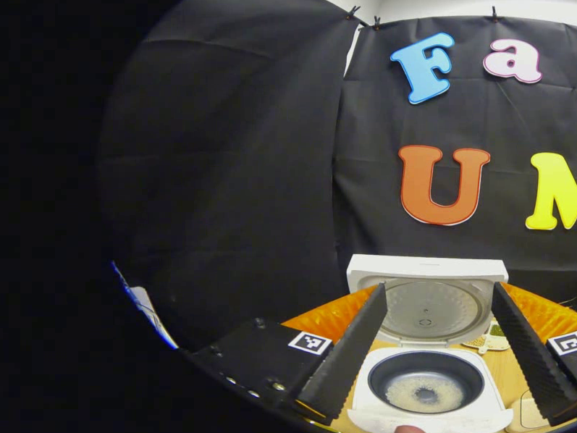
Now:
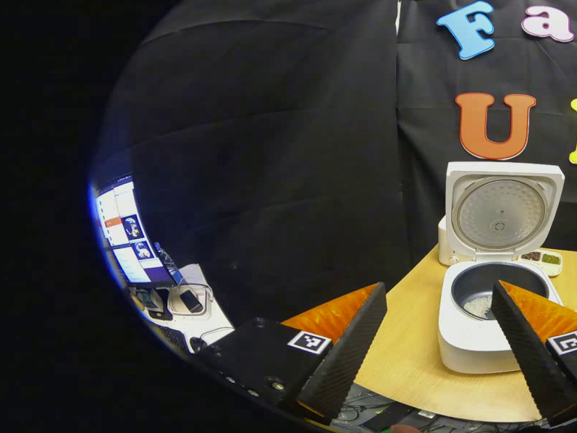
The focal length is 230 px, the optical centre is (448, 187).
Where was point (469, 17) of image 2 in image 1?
[426, 51]
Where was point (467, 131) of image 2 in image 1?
[409, 191]
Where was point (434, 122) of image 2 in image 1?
[374, 177]
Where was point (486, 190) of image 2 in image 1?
[407, 289]
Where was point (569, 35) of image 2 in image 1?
[536, 75]
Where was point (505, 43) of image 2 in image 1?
[462, 84]
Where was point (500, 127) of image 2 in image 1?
[447, 187]
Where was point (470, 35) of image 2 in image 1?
[424, 75]
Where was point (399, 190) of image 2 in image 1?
[333, 249]
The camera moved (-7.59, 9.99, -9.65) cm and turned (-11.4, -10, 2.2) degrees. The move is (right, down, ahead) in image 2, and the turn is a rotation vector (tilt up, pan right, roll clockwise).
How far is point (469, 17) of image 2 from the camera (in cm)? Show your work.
Match in image 1: (426, 51)
Lens distortion: too large to triangulate
Depth ≈ 74.9 cm
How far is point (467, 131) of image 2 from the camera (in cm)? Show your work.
Match in image 1: (409, 191)
Lens distortion: too large to triangulate
Depth ≈ 89.4 cm
